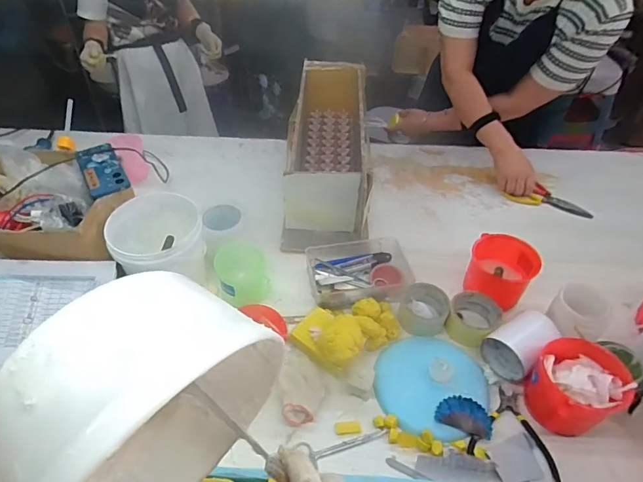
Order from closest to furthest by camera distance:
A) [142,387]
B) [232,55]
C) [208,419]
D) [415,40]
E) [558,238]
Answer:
[142,387], [208,419], [558,238], [415,40], [232,55]

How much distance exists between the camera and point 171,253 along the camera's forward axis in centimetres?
78.1

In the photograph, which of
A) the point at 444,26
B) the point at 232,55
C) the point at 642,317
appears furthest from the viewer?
the point at 232,55

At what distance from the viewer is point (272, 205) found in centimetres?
107.8

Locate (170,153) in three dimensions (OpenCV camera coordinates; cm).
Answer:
(-44.1, -25.4, 124.8)

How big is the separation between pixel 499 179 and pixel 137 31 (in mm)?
1284

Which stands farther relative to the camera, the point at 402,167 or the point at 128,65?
the point at 128,65

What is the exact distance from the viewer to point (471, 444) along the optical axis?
2.335ft

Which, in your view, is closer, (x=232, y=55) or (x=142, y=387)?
(x=142, y=387)

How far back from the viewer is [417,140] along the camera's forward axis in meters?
1.328

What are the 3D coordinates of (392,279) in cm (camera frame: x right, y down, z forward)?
(14.4, 8.0, 92.4)

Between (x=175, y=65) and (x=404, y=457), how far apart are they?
1.531 metres

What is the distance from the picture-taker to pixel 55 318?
0.271 metres

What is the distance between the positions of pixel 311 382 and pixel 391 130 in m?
0.895

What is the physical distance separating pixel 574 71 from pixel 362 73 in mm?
515

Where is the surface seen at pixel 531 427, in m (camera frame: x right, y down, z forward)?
(0.331, 0.297, 0.738)

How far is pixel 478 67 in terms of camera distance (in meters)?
1.141

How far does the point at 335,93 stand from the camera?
4.338ft

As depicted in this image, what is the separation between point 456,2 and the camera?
1.120 meters

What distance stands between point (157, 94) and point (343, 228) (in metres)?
1.065

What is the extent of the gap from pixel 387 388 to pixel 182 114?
1.392 metres

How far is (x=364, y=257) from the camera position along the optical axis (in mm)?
966

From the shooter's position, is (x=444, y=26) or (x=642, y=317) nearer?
(x=642, y=317)
